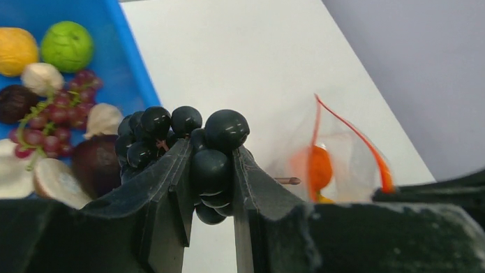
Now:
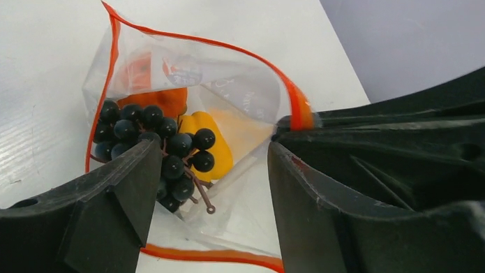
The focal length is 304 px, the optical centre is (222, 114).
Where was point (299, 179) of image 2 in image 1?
on the gripper
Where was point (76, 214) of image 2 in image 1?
on the gripper
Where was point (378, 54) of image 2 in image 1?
[451, 156]
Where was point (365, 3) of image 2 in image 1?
[432, 112]
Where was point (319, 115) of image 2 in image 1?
moved
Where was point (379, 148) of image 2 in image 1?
moved
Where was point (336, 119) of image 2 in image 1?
moved
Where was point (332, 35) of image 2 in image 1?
[404, 139]
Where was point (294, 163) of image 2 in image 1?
on the gripper
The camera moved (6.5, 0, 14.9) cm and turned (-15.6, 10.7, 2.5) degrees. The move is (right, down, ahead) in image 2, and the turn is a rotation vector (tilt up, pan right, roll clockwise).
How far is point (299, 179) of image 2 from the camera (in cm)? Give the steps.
Same point in image 1: it moves with the camera, so can't triangulate
Depth ≈ 9.3 cm
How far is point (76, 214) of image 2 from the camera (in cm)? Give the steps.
Same point in image 1: it moves with the camera, so can't triangulate
Depth ≈ 6.8 cm
